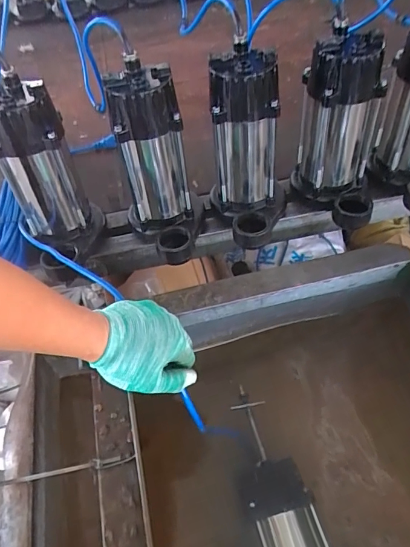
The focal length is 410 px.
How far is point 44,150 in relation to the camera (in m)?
0.506

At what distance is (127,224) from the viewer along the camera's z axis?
0.666m

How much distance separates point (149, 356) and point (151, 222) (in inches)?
9.55

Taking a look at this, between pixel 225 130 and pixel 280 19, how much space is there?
0.763 m

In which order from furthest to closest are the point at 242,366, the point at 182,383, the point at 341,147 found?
the point at 242,366
the point at 341,147
the point at 182,383

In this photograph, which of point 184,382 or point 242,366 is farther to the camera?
point 242,366

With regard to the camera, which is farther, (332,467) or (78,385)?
(78,385)

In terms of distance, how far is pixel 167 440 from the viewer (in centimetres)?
60.3

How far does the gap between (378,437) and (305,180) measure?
0.421m

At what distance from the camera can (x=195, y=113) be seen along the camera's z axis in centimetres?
89.1

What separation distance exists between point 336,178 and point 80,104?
611 millimetres

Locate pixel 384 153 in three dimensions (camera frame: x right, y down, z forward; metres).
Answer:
(0.289, -0.193, 0.655)

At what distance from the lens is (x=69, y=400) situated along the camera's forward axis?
0.620 metres

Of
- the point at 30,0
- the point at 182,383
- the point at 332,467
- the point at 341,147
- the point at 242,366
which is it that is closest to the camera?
the point at 182,383

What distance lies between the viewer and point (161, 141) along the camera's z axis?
0.523 metres

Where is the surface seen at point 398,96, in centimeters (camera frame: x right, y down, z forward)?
(27.9, -25.5, 58.5)

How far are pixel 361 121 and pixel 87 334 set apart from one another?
18.07 inches

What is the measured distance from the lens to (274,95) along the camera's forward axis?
0.520 meters

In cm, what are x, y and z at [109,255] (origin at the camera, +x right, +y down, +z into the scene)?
(-15.1, -2.8, 64.3)

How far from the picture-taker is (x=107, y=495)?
1.373 feet

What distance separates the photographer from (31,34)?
116.6 cm

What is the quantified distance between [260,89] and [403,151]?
273mm

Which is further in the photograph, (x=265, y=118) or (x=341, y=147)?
(x=341, y=147)
